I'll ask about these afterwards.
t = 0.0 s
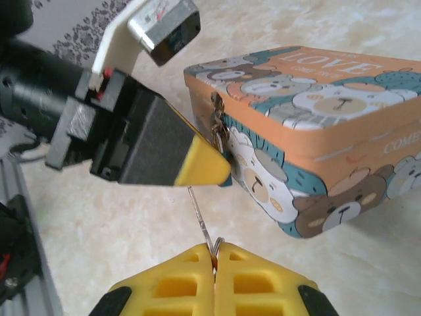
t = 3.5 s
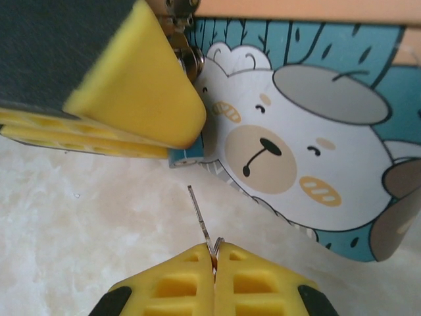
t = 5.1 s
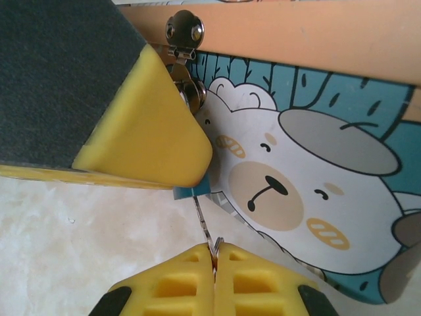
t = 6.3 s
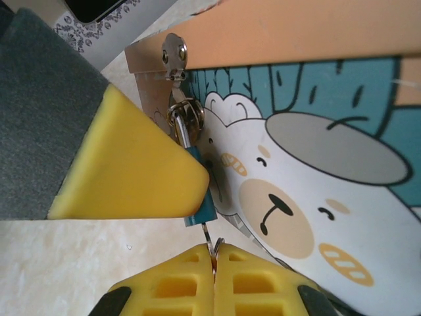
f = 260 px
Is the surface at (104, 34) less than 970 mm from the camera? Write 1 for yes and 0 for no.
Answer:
1
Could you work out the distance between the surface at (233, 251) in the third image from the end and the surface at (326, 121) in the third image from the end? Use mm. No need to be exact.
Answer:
Roughly 49 mm.
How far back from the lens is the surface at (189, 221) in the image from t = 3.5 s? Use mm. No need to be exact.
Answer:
That's 186 mm.
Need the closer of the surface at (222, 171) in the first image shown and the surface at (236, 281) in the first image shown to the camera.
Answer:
It's the surface at (236, 281) in the first image shown.
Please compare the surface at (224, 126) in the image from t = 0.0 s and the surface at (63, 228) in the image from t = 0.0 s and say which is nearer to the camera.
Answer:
The surface at (224, 126) in the image from t = 0.0 s is closest.
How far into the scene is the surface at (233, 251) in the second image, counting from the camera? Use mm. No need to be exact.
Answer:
I'd say 84 mm.
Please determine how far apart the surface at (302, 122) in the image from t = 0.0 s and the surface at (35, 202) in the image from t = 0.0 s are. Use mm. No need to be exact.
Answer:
About 486 mm apart.
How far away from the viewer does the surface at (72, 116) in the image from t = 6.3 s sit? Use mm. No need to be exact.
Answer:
The depth is 62 mm.
